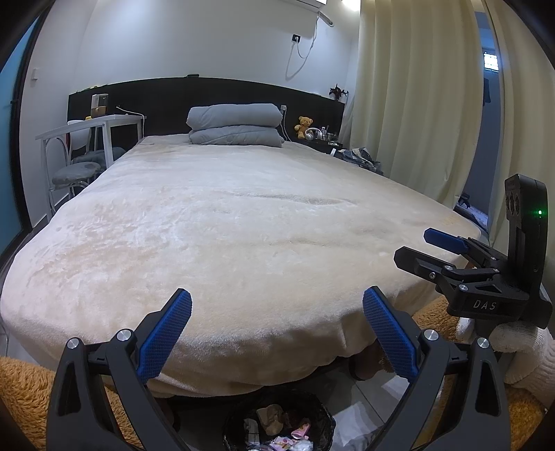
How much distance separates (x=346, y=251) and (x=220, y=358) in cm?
26.8

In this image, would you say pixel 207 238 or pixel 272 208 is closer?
pixel 207 238

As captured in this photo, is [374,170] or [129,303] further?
[374,170]

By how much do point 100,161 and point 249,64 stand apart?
162.6 cm

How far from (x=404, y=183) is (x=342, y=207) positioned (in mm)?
1325

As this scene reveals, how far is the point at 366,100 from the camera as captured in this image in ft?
5.738

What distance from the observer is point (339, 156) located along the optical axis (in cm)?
173.2

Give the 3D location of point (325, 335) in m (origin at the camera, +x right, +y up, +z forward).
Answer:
(0.062, -0.140, 0.259)

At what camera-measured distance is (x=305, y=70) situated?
1.861m

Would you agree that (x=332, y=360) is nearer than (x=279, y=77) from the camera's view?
Yes

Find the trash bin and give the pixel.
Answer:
(278, 427)

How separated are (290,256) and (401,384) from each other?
2.256 feet

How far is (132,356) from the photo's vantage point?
0.056m

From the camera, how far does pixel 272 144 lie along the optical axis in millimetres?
1449

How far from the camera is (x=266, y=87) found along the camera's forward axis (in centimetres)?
179.7

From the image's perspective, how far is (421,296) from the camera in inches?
15.08

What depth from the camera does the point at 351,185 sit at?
2.508ft

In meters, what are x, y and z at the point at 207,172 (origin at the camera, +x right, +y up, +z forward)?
(-0.225, 0.186, 0.630)
